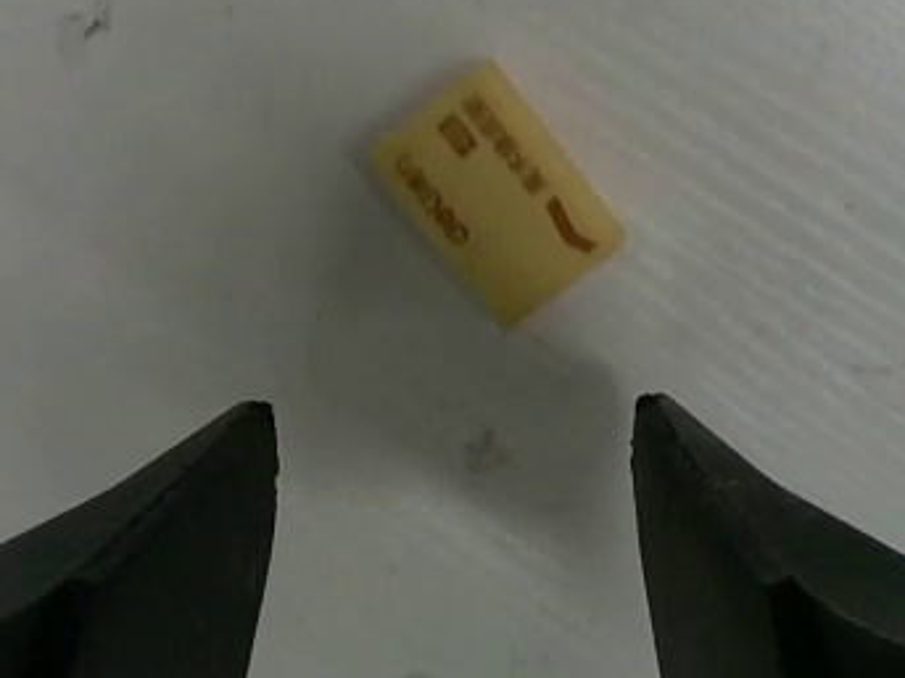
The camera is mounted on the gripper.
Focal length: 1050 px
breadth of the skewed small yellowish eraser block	0.9 inches
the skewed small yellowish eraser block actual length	1.3 inches
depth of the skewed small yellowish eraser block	5.7 inches
